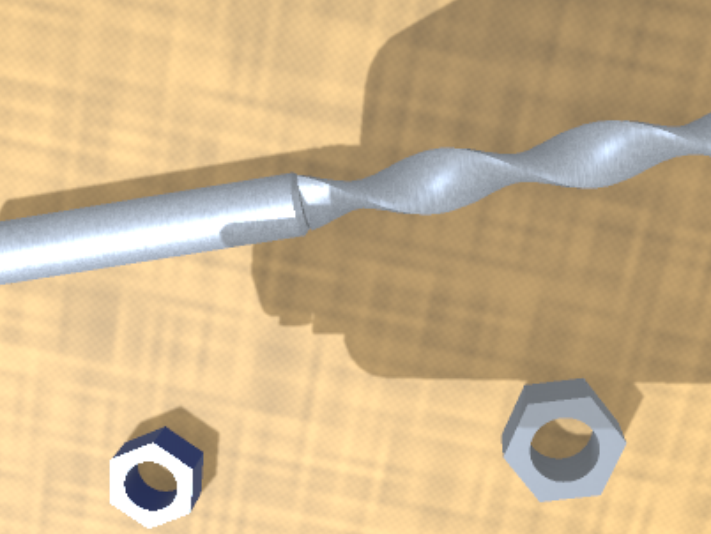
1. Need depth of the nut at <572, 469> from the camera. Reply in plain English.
The estimated depth of the nut at <572, 469> from the camera is 14.7 centimetres.
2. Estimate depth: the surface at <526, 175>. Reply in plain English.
The surface at <526, 175> is at a depth of 13.3 centimetres.
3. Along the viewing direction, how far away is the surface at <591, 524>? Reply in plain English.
Measured from the camera, the surface at <591, 524> is 15.4 centimetres away.
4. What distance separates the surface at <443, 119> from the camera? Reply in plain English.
From where the picture was taken, the surface at <443, 119> is about 14.2 centimetres away.
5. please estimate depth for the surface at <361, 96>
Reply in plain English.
Seen from the camera, the surface at <361, 96> lies at a depth of 14.2 centimetres.
